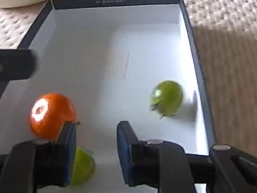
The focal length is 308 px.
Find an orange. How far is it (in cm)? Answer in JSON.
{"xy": [52, 114], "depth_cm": 22.6}
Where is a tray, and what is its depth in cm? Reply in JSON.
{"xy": [118, 0], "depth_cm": 38.7}
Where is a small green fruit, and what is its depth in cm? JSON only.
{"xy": [83, 168], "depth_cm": 19.8}
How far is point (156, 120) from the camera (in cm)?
25.4
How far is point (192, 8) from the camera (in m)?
0.429
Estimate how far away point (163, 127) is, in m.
0.246
